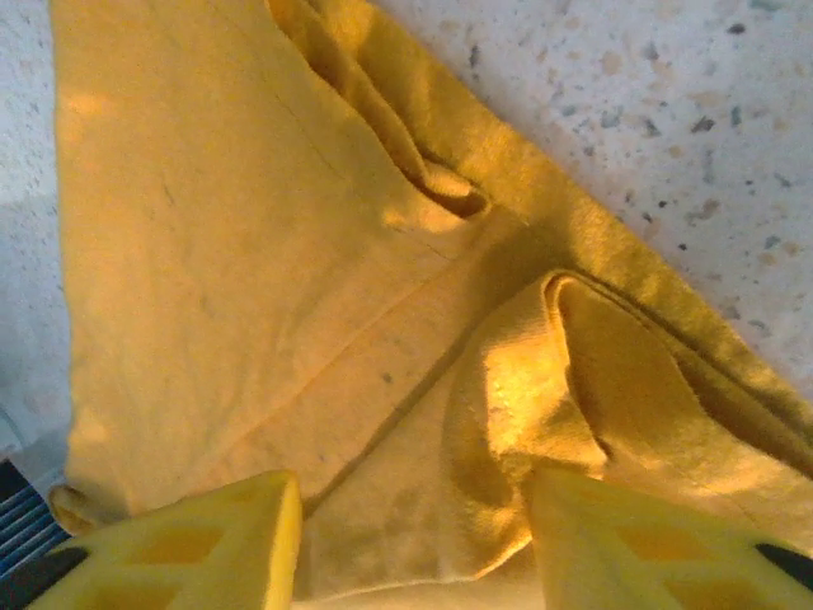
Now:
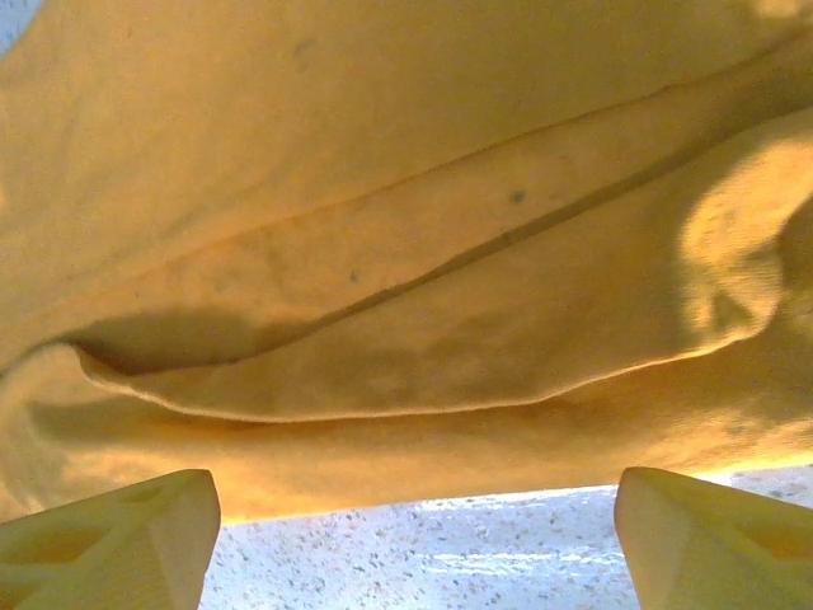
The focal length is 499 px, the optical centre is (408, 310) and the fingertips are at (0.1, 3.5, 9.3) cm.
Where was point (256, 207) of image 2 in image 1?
[240, 419]
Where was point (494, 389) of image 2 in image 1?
[426, 565]
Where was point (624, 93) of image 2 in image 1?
[404, 288]
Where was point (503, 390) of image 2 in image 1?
[430, 567]
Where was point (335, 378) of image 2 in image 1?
[337, 556]
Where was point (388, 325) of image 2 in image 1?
[355, 502]
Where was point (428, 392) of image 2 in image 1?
[392, 567]
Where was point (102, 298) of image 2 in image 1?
[200, 486]
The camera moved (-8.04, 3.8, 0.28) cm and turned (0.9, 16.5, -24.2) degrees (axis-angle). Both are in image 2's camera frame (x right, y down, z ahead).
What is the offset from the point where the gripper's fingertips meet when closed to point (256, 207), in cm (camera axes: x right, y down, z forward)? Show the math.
In image 1: (240, 419)
Lens distortion: small
Without the rotation = (240, 419) rotated by (-0.9, -16.5, 24.2) degrees = (21, 321)
Parallax in x = 21 - 256 = -235 px
Pixels from centre = 21 - 408 = -387 px
Depth = (focal length * move right - pixels from centre * move ahead) / parallax = (499 * (-8.04) - (-387) * 0.28) / (-235) = (-4011.96 - (-108.36)) / (-235) = -3903.6 / (-235) = 16.6 cm
Right of the camera = (x - centre x) * depth / focal length = (256 - 408) * 16.6 / 499 = -5.1 cm
Down from the camera = (y - centre y) * depth / focal length = (207 - 310) * 16.6 / 499 = -3.4 cm
Offset = (right, down, depth) - fingertips = (-5.1, -3.4, 16.6) - (0.1, 3.5, 9.3) = (-5.2, -6.9, 7.3) cm
Between the fingers? no
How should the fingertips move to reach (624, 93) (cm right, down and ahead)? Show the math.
In image 1: (404, 288)
Lens distortion: small
Without the rotation = (404, 288) rotated by (-0.9, -16.5, 24.2) degrees = (269, 264)
Parallax in x = 269 - 624 = -355 px
Pixels from centre = 269 - 408 = -139 px
Depth = (focal length * move right - pixels from centre * move ahead) / parallax = (499 * (-8.04) - (-139) * 0.28) / (-355) = (-4011.96 - (-38.92)) / (-355) = -3973.04 / (-355) = 11.2 cm
Right of the camera = (x - centre x) * depth / focal length = (624 - 408) * 11.2 / 499 = 4.8 cm
Down from the camera = (y - centre y) * depth / focal length = (93 - 310) * 11.2 / 499 = -4.9 cm
Offset = (right, down, depth) - fingertips = (4.8, -4.9, 11.2) - (0.1, 3.5, 9.3) = (4.7, -8.4, 1.9) cm
Between the fingers? no
